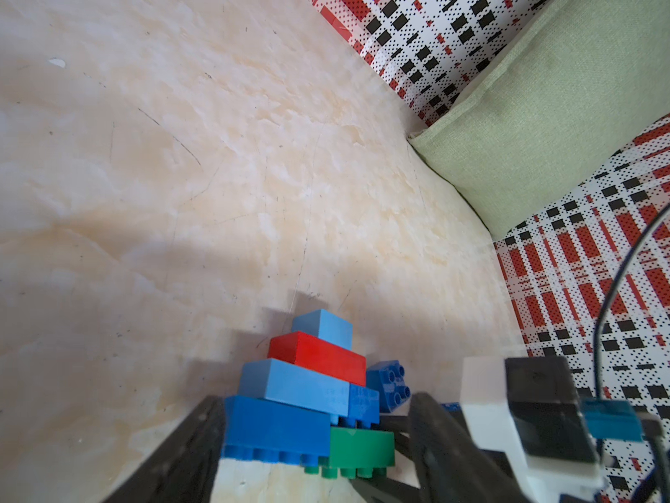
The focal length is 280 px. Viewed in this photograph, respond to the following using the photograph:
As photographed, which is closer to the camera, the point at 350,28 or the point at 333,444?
the point at 333,444

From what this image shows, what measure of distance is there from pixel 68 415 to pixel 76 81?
0.16 metres

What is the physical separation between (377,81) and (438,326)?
39.5 centimetres

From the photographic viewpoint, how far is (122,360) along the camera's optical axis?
0.13m

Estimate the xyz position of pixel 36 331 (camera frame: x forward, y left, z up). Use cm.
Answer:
(11.0, 12.6, -3.2)

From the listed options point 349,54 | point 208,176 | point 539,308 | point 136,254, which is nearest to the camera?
point 136,254

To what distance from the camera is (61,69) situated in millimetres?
146

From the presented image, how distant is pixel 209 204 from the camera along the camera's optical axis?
0.19 m

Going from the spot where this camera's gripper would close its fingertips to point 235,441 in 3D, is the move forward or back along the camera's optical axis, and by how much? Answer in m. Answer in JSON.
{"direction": "forward", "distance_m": 0.031}

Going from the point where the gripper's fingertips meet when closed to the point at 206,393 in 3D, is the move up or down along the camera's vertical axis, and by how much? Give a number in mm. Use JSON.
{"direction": "down", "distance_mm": 23}

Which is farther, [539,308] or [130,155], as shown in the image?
[539,308]

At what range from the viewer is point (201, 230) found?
0.18 meters

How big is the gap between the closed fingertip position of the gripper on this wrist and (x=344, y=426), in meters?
0.10

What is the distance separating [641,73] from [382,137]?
40.7 centimetres

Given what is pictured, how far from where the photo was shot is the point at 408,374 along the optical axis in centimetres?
29.2

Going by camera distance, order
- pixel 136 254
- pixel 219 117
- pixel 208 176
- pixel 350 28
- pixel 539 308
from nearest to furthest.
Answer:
pixel 136 254 < pixel 208 176 < pixel 219 117 < pixel 350 28 < pixel 539 308

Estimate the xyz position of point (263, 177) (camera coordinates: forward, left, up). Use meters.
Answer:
(0.232, 0.060, 0.058)

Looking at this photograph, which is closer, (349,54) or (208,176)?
(208,176)

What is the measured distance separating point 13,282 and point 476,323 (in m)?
0.52

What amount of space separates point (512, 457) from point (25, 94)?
28.9 centimetres

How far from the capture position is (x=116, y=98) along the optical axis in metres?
0.16

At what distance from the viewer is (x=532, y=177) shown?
1.821ft

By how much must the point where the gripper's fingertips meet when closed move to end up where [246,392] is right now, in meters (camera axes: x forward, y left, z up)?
(0.061, 0.044, -0.025)

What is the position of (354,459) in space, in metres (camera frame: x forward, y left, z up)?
(0.174, -0.012, -0.118)

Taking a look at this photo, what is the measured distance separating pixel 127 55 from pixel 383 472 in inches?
12.38

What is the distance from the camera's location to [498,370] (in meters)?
0.15

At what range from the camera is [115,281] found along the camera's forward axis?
13.6 cm
